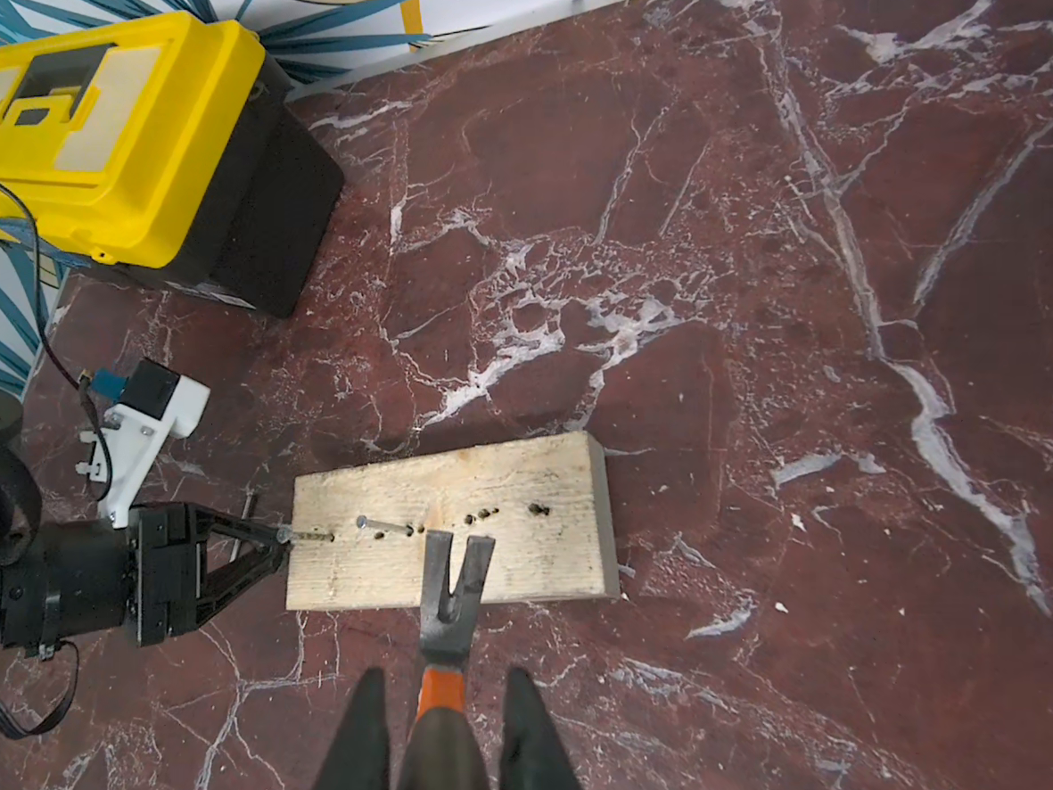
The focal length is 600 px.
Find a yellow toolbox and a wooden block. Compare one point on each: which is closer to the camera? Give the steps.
Yellow toolbox: pixel (131, 123), depth ≈ 38.9 cm
Wooden block: pixel (554, 561), depth ≈ 31.4 cm
Compare the depths: 31.4 < 38.9
Closer to the camera: wooden block
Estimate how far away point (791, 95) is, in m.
0.382
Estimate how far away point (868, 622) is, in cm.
28.0
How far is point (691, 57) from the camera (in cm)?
42.6
